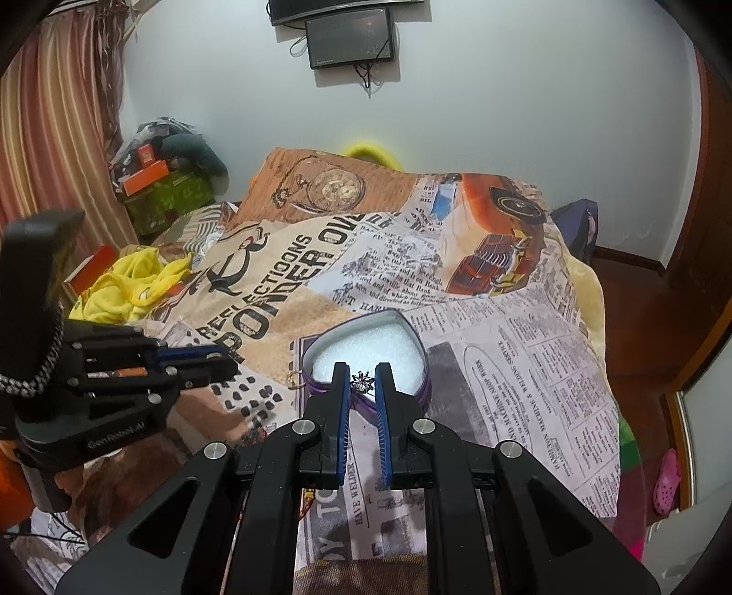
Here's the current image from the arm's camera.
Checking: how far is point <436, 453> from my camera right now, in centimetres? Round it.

7 centimetres

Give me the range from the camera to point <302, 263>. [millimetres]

361 millimetres

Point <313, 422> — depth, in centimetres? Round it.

8 centimetres

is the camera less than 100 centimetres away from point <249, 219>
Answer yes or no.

yes

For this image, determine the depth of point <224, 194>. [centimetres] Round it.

161 centimetres

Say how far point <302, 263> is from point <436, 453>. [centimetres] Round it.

32 centimetres

